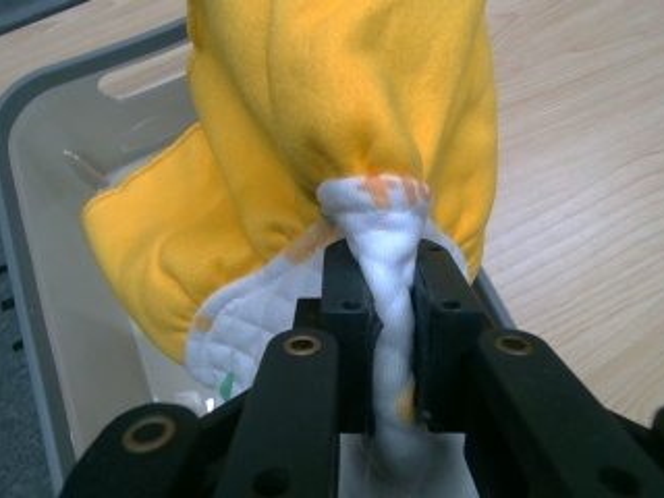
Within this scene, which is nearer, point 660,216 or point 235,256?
point 235,256

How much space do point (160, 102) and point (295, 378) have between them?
0.910 feet

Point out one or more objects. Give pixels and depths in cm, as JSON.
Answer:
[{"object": "cloth", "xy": [389, 281], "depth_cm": 8.3}]

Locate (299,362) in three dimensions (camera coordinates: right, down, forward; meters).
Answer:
(-0.005, 0.017, 0.068)

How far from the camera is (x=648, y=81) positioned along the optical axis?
0.32 m

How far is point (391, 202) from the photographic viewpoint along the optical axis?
7.9cm

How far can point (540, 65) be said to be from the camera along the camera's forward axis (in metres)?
0.33

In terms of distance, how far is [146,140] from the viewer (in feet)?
1.03

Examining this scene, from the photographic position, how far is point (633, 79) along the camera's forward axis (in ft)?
1.06

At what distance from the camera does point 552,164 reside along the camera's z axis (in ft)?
1.00

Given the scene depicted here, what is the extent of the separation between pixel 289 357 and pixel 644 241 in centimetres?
29.9

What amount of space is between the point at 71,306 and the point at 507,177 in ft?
0.90

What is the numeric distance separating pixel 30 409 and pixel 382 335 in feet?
3.39

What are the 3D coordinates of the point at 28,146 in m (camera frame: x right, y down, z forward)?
(-0.171, -0.058, 0.254)

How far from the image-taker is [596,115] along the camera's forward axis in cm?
31.6

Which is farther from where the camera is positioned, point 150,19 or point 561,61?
point 150,19

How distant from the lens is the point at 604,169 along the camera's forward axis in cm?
30.2

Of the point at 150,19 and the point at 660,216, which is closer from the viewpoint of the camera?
the point at 660,216
